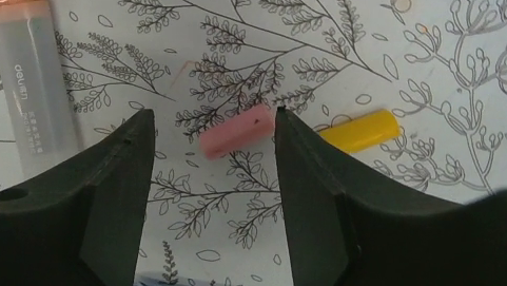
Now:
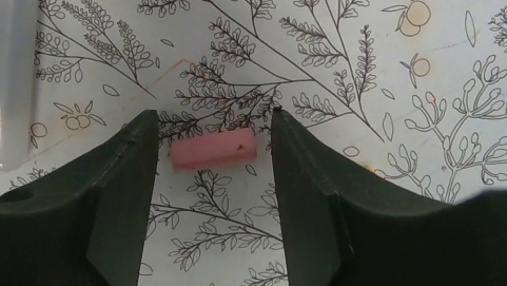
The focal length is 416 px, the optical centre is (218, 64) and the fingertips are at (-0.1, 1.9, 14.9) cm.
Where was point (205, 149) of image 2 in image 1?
[227, 133]
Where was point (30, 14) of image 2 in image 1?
[53, 60]
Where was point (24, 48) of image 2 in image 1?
[57, 88]
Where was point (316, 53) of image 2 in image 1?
[301, 20]
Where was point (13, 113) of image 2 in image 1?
[62, 144]
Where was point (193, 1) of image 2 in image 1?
[180, 9]
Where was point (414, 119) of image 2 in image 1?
[413, 53]
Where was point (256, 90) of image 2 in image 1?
[258, 68]
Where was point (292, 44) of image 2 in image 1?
[277, 20]
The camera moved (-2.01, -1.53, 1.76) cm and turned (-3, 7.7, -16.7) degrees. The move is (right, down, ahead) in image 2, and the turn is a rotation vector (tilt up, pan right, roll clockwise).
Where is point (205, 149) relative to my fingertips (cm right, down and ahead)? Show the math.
Match in image 1: (227, 133)
Lens distortion: small
With the camera's turn undone = (227, 133) rotated by (3, -7.7, 16.7) degrees = (155, 103)
Parallax in x = 155 - 205 = -50 px
Pixels from centre = 155 - 218 = -63 px
Depth = (focal length * move right - pixels from centre * move ahead) / parallax = (416 * (-2.01) - (-63) * 1.76) / (-50) = (-836.16 - (-110.88)) / (-50) = -725.28 / (-50) = 14.5 cm
Right of the camera = (x - centre x) * depth / focal length = (205 - 218) * 14.5 / 416 = -0.5 cm
Down from the camera = (y - centre y) * depth / focal length = (149 - 64) * 14.5 / 416 = 3.0 cm
From the fingertips = (right, down, depth) - fingertips = (-0.5, 3.0, 14.5) - (-0.1, 1.9, 14.9) = (-0.4, 1.1, -0.4) cm
Would closing now pinch that exact spot? yes
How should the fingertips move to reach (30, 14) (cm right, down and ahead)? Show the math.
Match in image 1: (53, 60)
Lens distortion: small
With the camera's turn undone = (53, 60) rotated by (3, -7.7, 16.7) degrees = (-4, -22)
Parallax in y = -22 - 14 = -36 px
Pixels from centre = -22 - 64 = -86 px
Depth = (focal length * move down - pixels from centre * move ahead) / parallax = (416 * (-1.53) - (-86) * 1.76) / (-36) = (-636.48 - (-151.36)) / (-36) = -485.12 / (-36) = 13.5 cm
Right of the camera = (x - centre x) * depth / focal length = (30 - 218) * 13.5 / 416 = -6.1 cm
Down from the camera = (y - centre y) * depth / focal length = (14 - 64) * 13.5 / 416 = -1.6 cm
From the fingertips = (right, down, depth) - fingertips = (-6.1, -1.6, 13.5) - (-0.1, 1.9, 14.9) = (-6.0, -3.5, -1.4) cm
Would closing now pinch that exact spot? no
